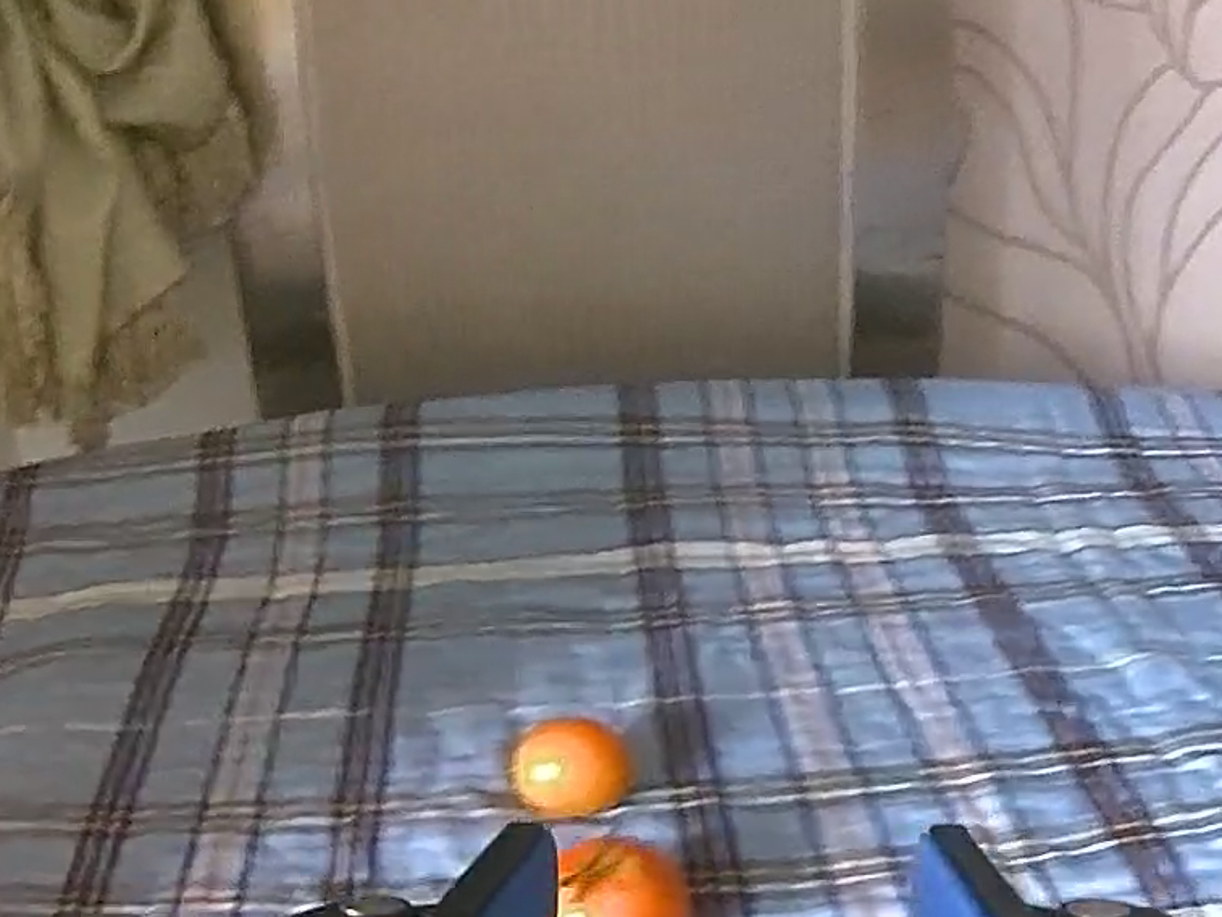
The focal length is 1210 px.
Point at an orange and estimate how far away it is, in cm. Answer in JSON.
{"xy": [573, 764], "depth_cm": 34.7}
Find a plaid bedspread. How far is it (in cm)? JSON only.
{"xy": [223, 683], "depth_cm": 41.0}
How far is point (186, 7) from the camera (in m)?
0.481
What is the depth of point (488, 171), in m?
0.607
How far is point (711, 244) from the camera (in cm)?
63.7
